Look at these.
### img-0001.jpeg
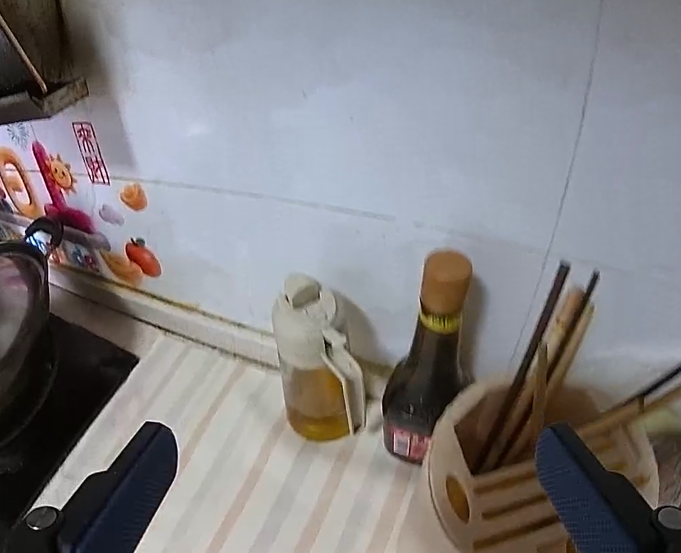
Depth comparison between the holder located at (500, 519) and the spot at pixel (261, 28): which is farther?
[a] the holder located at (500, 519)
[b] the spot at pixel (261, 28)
b
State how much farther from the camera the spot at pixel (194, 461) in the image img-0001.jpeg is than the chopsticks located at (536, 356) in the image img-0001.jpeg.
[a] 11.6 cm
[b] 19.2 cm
b
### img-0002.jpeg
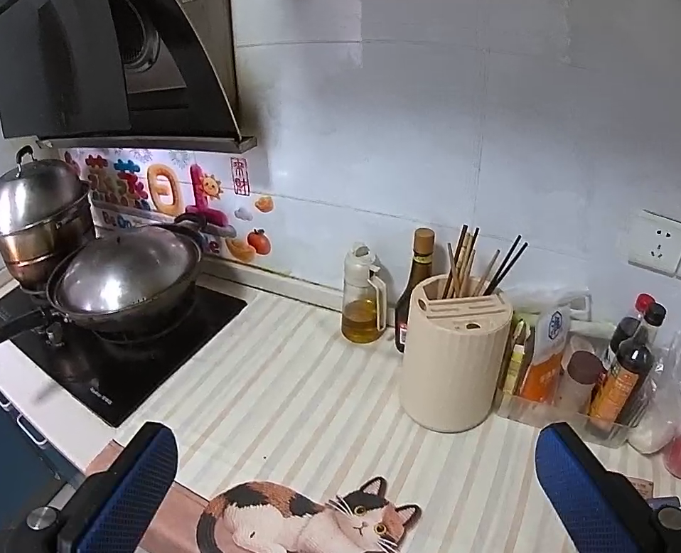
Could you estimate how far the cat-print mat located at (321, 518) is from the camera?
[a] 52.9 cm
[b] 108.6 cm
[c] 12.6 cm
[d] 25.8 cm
a
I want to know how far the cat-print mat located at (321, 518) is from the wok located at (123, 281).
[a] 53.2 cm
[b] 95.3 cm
a
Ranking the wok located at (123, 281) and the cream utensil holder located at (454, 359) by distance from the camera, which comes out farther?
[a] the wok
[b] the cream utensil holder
a
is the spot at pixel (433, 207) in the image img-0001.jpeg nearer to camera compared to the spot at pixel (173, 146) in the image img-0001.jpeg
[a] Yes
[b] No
a
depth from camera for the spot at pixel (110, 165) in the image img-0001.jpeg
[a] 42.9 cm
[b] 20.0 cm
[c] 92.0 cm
a
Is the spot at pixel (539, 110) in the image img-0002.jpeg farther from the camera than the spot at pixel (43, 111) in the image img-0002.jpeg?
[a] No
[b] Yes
a
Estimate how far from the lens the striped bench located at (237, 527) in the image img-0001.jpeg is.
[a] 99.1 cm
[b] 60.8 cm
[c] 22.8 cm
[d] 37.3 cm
d
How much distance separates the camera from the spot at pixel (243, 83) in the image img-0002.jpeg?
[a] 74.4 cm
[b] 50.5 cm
a
